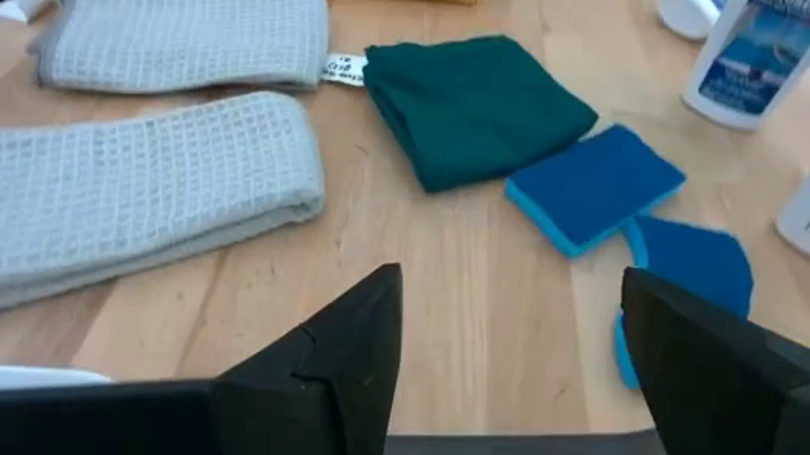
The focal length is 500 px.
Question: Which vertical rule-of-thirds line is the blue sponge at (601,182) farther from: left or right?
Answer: left

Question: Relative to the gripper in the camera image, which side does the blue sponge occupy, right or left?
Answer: right

